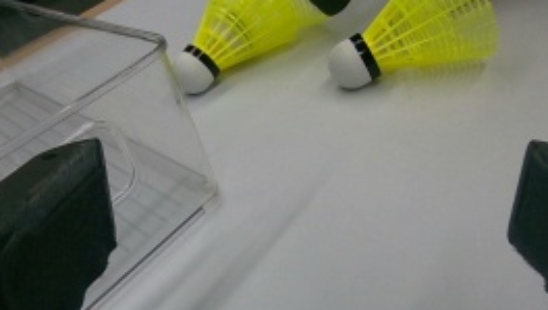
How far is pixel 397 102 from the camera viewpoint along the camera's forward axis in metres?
0.24

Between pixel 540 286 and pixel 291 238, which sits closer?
pixel 540 286

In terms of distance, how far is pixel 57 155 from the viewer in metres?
0.09

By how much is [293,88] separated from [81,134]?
153mm

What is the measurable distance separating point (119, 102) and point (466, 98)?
17.2 cm

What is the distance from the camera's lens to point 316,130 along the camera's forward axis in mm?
240

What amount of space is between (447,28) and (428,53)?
0.050 ft

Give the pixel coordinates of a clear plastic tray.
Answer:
(152, 138)

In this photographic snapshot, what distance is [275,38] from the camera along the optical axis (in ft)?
0.96

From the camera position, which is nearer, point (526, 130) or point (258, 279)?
point (258, 279)

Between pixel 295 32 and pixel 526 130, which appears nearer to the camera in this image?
pixel 526 130

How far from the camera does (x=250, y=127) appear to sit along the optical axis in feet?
0.83

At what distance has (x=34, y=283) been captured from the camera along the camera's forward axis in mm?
68

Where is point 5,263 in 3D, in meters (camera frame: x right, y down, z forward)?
(-0.037, 0.015, 0.061)

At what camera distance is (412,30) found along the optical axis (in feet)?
0.78

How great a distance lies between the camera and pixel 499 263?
0.513 ft

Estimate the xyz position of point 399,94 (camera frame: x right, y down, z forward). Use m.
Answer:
(0.069, -0.033, 0.248)

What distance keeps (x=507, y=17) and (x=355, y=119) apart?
0.443 ft
